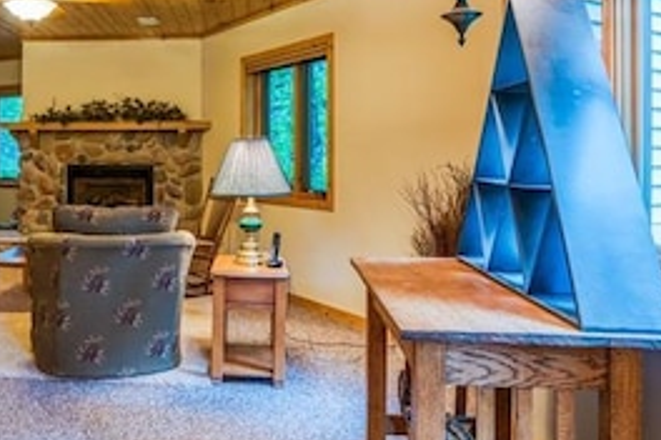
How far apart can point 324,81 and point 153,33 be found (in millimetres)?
1992

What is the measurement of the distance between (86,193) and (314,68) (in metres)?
2.56

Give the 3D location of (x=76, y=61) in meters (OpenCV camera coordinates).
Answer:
(-2.45, -1.53, 6.41)

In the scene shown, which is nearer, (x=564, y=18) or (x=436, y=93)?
(x=564, y=18)

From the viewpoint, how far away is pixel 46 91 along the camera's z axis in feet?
21.0

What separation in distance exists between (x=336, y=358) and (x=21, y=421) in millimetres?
1850

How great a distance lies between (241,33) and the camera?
599cm

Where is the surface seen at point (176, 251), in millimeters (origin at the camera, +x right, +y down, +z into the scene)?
(-793, 157, 3554)

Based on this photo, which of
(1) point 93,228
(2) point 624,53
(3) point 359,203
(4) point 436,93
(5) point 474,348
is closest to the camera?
(5) point 474,348

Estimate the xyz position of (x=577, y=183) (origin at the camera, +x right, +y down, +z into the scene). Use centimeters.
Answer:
(57, -10, 190)

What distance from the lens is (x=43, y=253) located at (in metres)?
3.37

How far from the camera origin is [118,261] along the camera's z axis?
3418mm

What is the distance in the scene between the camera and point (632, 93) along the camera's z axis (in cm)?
237

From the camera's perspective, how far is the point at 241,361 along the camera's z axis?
389 centimetres

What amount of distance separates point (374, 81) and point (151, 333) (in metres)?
2.18

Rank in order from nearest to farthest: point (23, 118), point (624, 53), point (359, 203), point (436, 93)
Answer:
point (624, 53)
point (436, 93)
point (359, 203)
point (23, 118)

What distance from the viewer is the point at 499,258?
251cm

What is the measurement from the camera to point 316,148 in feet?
18.2

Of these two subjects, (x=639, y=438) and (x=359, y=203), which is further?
(x=359, y=203)

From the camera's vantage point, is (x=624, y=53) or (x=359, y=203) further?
(x=359, y=203)

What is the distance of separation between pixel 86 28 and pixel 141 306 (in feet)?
11.5

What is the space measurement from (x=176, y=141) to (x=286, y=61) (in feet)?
4.79

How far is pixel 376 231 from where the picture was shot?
476cm
